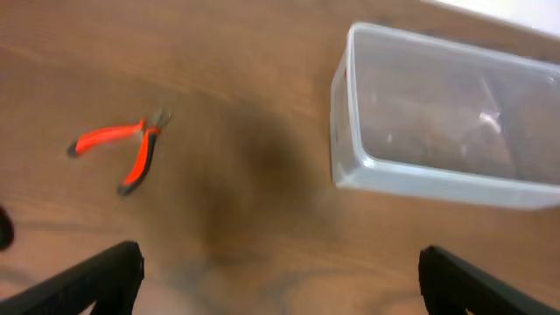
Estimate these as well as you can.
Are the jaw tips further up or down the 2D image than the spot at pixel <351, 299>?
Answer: The jaw tips are further up in the 2D image.
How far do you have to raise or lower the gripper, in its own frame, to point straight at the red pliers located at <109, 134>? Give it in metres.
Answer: Move 0.042 metres down.
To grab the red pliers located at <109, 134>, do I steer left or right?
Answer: The red pliers located at <109, 134>? left.
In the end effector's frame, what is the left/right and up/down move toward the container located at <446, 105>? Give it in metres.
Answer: Go 0.258 metres right and 0.049 metres down.
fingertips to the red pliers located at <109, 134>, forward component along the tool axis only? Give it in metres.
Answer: Around 0.223 metres to go.
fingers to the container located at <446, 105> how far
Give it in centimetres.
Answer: Close to 44.9 centimetres.
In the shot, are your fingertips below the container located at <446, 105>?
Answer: Yes.
